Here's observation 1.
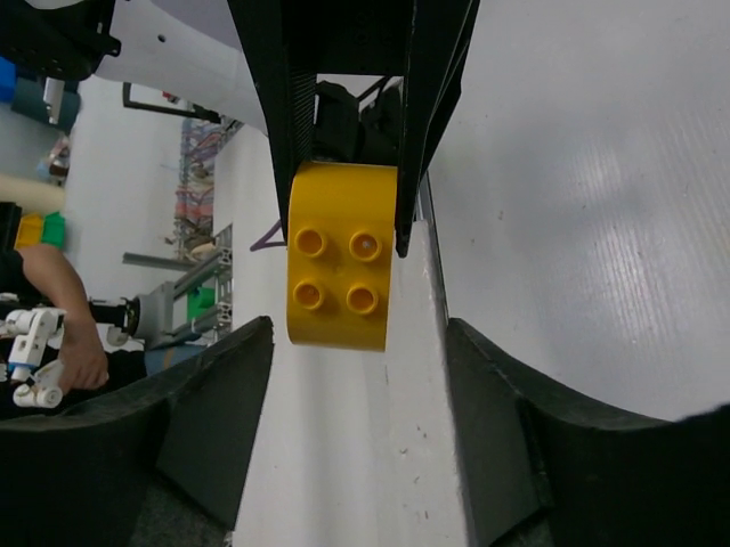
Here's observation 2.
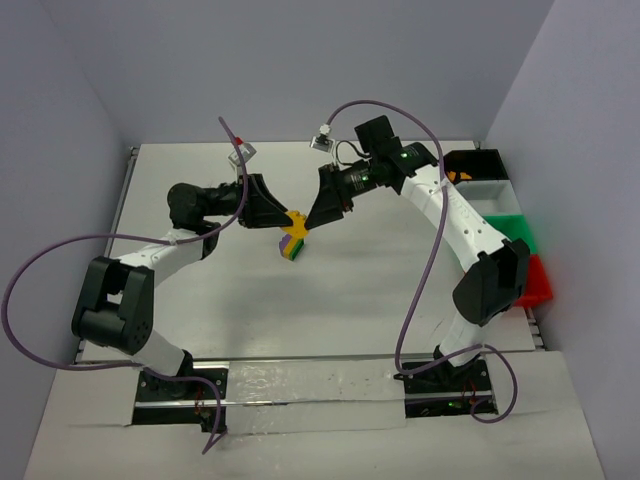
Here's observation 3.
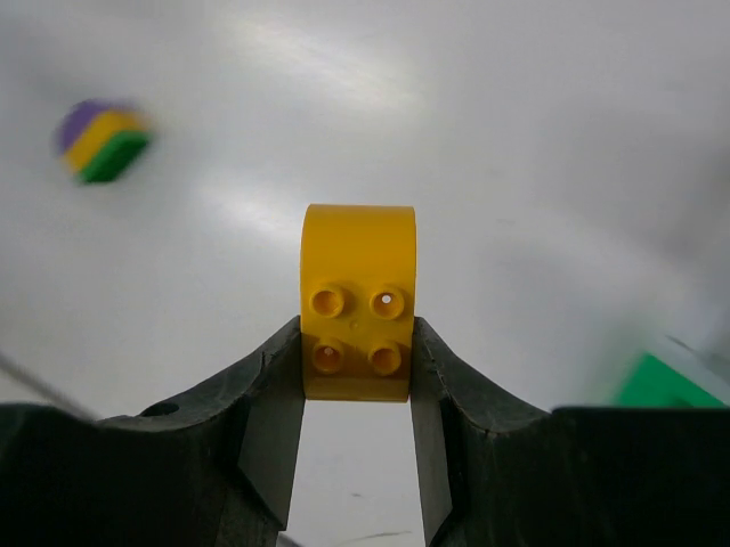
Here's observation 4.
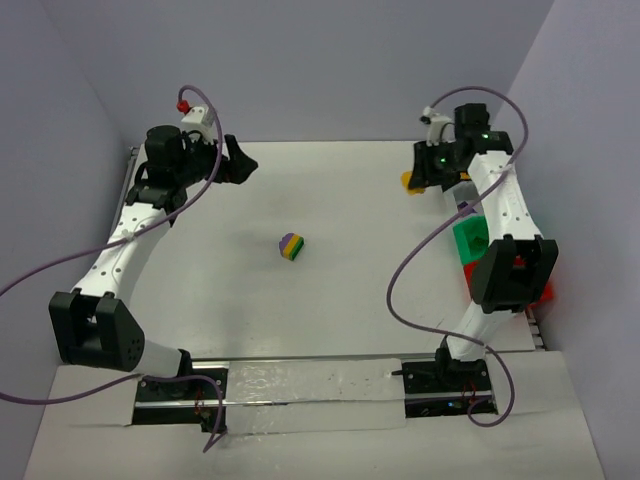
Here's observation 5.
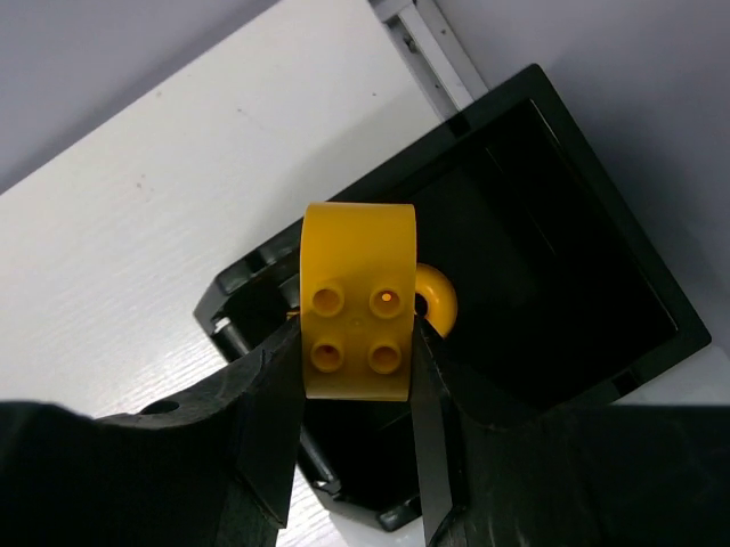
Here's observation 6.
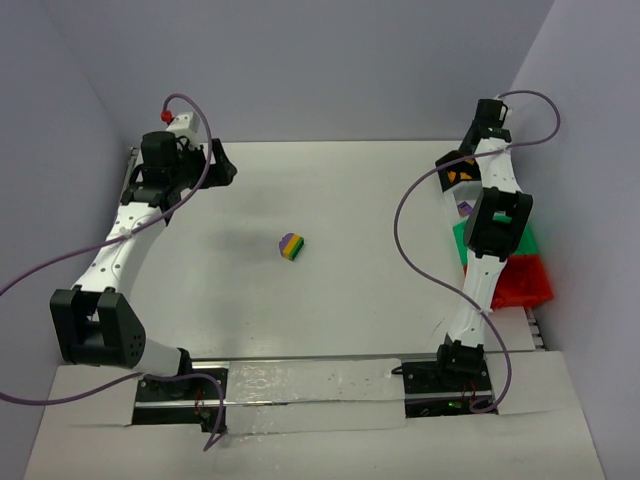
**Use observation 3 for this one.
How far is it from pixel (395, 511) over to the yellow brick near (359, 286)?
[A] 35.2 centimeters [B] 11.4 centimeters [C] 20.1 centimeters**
[A] 35.2 centimeters

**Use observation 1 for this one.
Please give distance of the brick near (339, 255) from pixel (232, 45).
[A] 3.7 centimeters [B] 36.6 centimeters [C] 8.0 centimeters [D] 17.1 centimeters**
[B] 36.6 centimeters

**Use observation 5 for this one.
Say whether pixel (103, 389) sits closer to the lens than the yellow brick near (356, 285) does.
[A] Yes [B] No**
[B] No

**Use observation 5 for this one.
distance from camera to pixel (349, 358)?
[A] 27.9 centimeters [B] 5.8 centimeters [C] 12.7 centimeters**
[C] 12.7 centimeters

